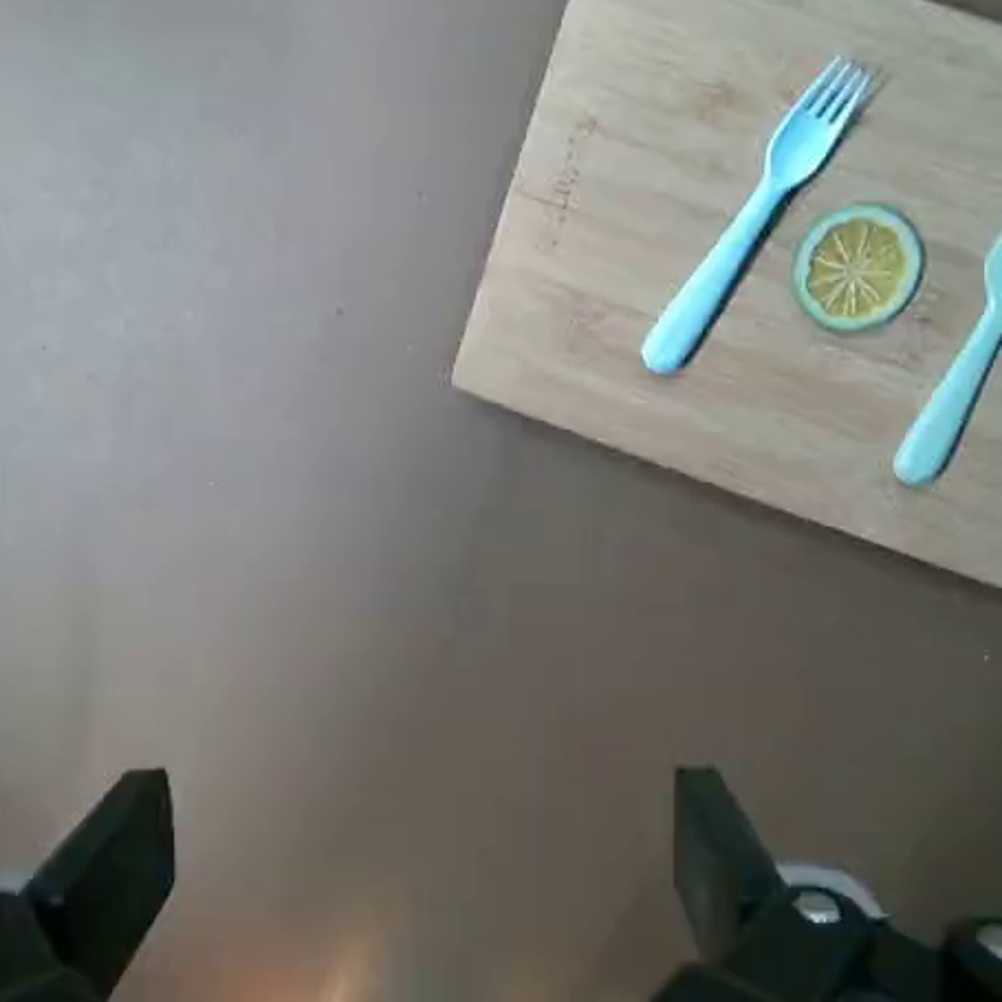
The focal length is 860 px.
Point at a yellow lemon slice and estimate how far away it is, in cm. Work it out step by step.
Position in the image: (862, 254)
Edge pixels: (796, 267), (921, 267)
Apparent size = 921 - 796 = 125 px
Real size ≈ 5.8 cm
Distance = focal length * real size / apparent size = 860 * 5.8 / 125 = 39.9 cm
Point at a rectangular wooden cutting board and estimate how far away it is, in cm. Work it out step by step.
Position in the image: (685, 49)
Edge pixels: (769, 503), (931, 2)
Apparent size = sqrt((931 - 769)^2 + (503 - 2)^2) = 527 px
Real size ≈ 24.5 cm
Distance = focal length * real size / apparent size = 860 * 24.5 / 527 = 40.0 cm
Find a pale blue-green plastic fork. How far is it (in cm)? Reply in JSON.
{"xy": [813, 126], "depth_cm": 39.6}
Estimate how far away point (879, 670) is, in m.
0.492
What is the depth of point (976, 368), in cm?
41.7
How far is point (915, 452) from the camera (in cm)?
43.4
